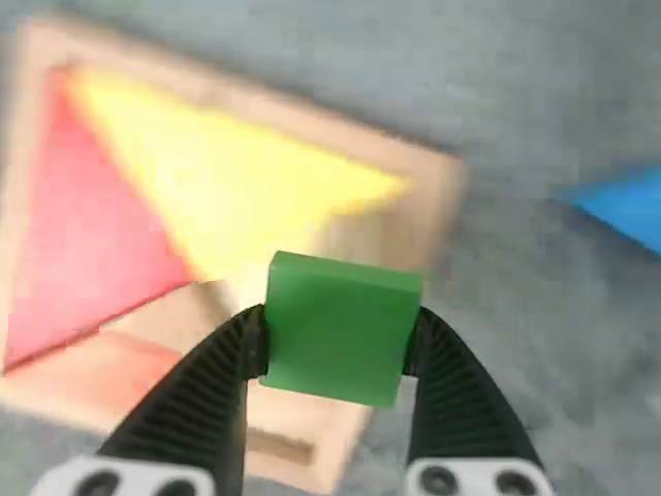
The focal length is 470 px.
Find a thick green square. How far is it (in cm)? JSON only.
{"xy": [341, 310], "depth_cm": 11.4}
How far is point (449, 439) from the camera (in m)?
0.083
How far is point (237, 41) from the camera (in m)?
0.136
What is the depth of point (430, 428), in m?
0.087
